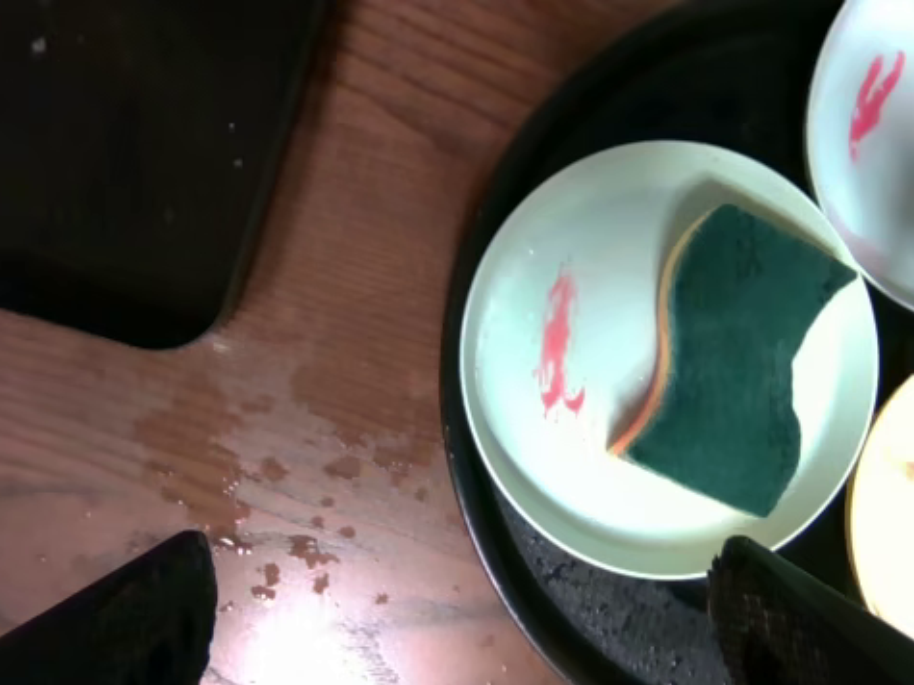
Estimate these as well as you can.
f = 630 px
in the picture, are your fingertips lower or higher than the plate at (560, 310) lower
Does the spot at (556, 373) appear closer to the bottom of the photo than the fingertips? no
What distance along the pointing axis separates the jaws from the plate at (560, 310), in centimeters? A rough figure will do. 18cm
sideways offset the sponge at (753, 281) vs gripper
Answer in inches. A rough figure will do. right: 5in
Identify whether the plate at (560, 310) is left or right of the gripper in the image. right
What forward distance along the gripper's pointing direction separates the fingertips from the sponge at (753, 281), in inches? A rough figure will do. 7in
